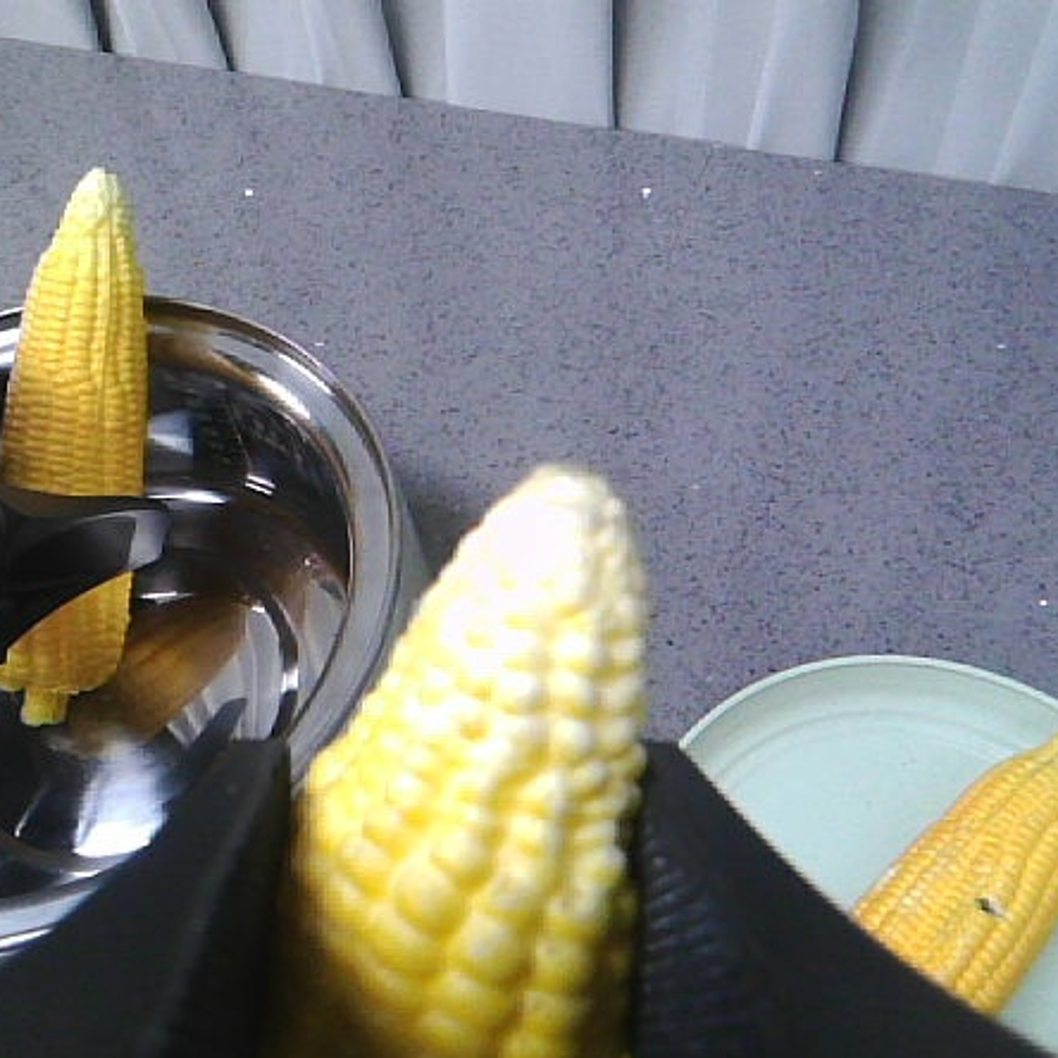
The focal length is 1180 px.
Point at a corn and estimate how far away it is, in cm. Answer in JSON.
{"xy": [456, 906], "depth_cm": 9.7}
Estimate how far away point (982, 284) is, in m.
0.57
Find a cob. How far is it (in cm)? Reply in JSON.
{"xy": [75, 403], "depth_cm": 39.7}
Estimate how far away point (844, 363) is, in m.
0.55
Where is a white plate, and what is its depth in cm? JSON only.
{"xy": [837, 751], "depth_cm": 43.6}
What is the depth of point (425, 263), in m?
0.62
